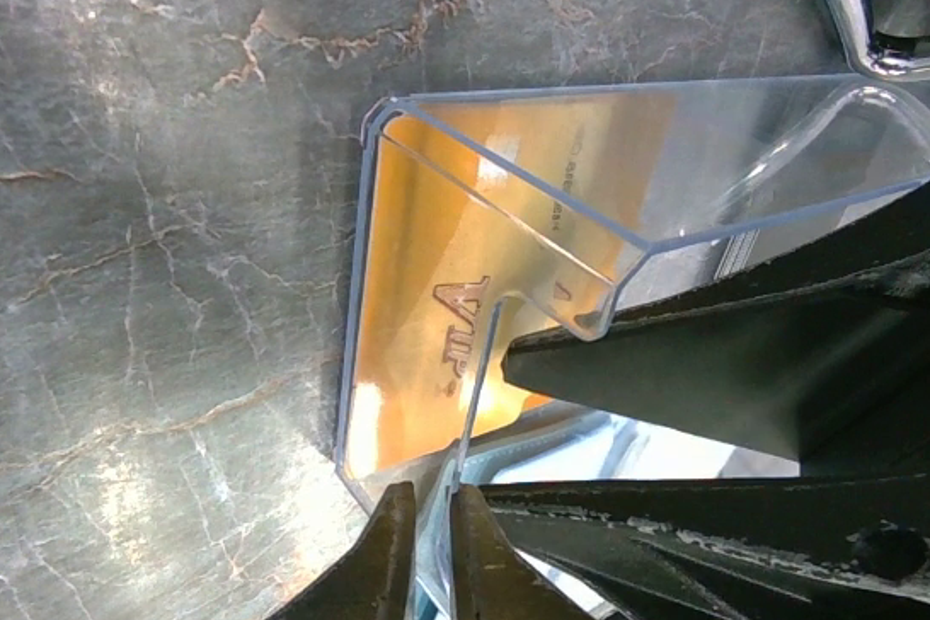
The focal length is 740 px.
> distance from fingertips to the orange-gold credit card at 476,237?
5.8 centimeters
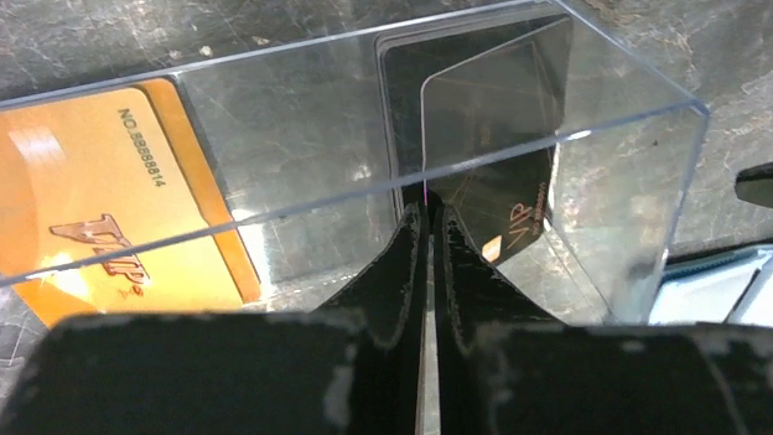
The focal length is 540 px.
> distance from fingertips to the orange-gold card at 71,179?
9.3 centimeters
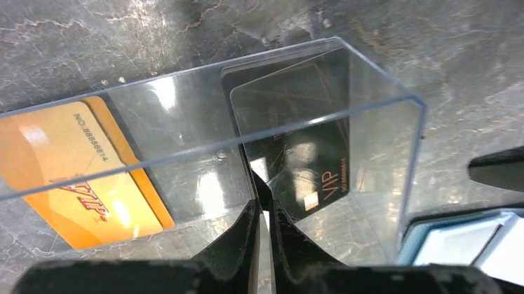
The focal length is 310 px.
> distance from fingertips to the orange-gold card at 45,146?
10.5 centimeters
